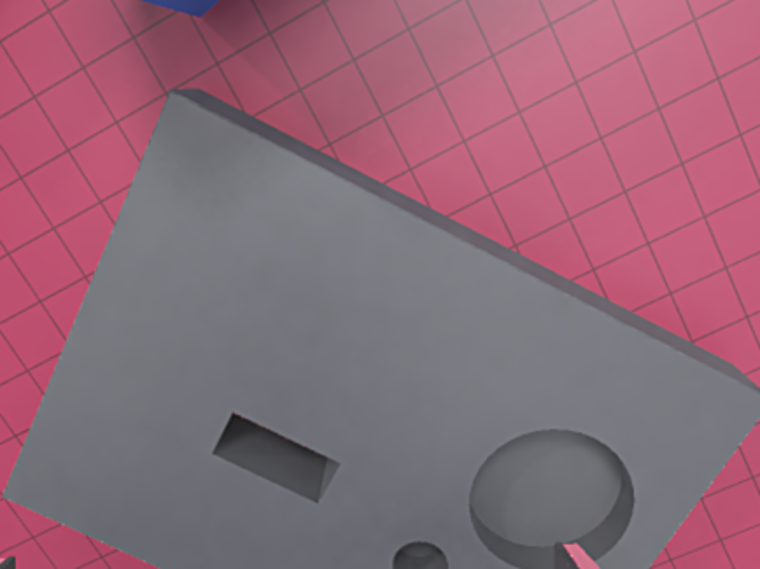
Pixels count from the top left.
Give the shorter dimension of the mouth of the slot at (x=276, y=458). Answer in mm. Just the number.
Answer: 14
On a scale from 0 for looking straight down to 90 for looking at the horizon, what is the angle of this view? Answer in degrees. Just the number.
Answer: 16
